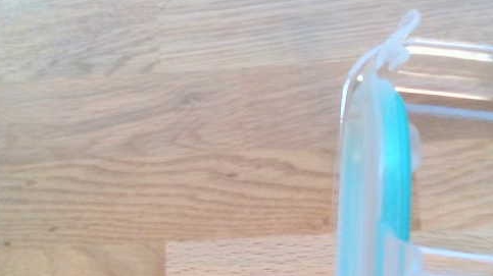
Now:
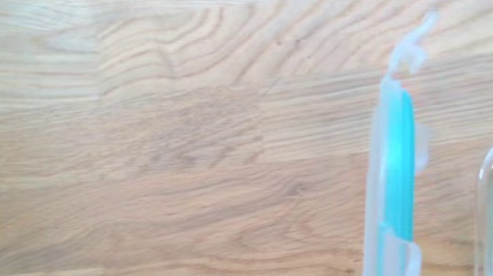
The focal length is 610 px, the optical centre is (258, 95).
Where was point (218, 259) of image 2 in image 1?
[110, 160]
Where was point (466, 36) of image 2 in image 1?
out of view
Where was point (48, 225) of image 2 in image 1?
out of view
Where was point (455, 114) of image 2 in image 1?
[339, 35]
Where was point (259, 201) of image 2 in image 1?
[152, 108]
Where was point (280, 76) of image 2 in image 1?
out of view
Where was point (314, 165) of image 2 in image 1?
[206, 76]
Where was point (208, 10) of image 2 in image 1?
out of view
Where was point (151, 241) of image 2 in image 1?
[45, 142]
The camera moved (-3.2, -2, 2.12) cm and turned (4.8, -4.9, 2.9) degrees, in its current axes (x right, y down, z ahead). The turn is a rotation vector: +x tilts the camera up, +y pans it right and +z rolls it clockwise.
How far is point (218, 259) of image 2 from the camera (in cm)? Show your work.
Match in image 1: (110, 160)
Lens distortion: small
With the camera's turn undone = (110, 160) rotated by (-4.8, 4.9, -2.9) degrees = (167, 217)
Parallax in x = 167 - 218 = -51 px
Pixels from centre = 167 - 258 = -91 px
Depth = (focal length · move right - pixels from centre · move ahead) / parallax = (610 · (-3.2) - (-91) · 2.12) / (-51) = (-1952 - (-192.92)) / (-51) = -1759.08 / (-51) = 34.5 cm
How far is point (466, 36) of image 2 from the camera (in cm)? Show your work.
Match in image 1: out of view, so can't triangulate
Depth ≈ 35.7 cm
